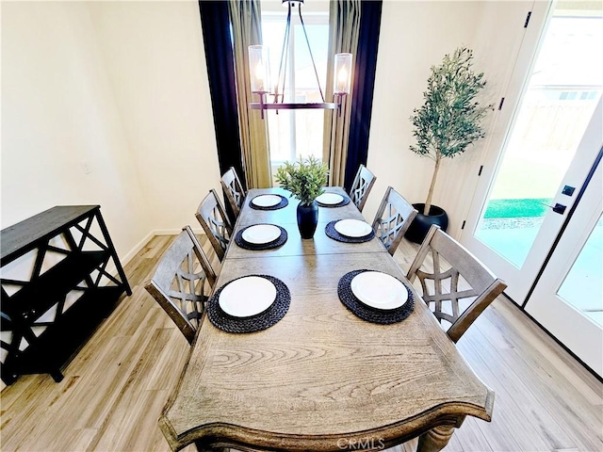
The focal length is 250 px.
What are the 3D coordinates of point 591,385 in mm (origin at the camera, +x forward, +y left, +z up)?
(1507, -1750, -965)

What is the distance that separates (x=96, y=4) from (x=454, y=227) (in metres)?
4.27

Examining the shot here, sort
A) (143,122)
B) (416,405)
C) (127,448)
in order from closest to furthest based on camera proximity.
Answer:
(416,405) < (127,448) < (143,122)

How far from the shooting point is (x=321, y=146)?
2.96m

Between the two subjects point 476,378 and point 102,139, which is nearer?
point 476,378

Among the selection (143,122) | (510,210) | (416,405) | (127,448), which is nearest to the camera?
(416,405)

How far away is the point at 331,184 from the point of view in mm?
3127

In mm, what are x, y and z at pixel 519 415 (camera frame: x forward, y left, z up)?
(1365, -1194, -1039)

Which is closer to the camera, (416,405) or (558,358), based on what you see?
(416,405)

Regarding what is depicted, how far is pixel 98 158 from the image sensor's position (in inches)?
92.8

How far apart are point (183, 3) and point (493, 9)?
9.51 feet

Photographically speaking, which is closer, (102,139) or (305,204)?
(305,204)

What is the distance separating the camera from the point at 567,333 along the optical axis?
1.70m

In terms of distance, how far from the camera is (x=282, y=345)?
885mm

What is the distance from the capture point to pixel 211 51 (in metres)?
2.45

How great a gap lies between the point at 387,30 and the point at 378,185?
162 cm

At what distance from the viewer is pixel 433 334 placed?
3.02ft

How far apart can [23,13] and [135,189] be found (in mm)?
1575

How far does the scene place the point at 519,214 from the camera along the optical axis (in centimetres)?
221

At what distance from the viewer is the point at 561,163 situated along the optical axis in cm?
180

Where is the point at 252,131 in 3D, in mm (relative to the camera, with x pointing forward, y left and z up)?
(2785, 542, 1057)

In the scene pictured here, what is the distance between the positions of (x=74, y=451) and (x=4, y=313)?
783 mm

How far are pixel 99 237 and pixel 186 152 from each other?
1245 millimetres
